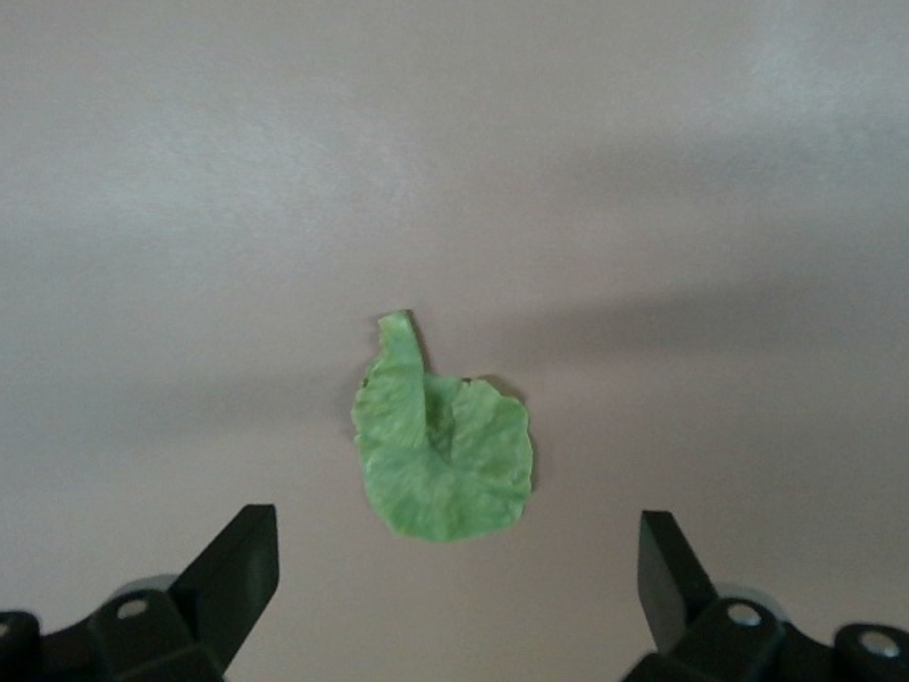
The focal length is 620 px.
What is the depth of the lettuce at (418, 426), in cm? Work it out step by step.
Real span ≈ 10.0 cm
Edge pixels: (354, 426), (530, 426)
Apparent span = 530 − 354 = 176 px
Distance = focal length × real span ÷ apparent span = 620 × 10.0 ÷ 176 = 35.2 cm
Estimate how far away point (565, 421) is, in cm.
36.3
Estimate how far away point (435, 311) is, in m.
0.347
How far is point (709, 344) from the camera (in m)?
0.354
